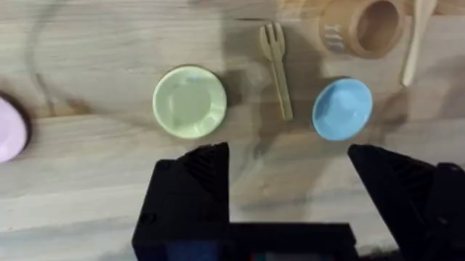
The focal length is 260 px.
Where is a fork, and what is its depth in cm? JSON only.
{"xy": [277, 69], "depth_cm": 30.0}
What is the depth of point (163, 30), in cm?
26.4
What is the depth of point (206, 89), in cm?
28.9
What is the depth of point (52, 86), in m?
0.264
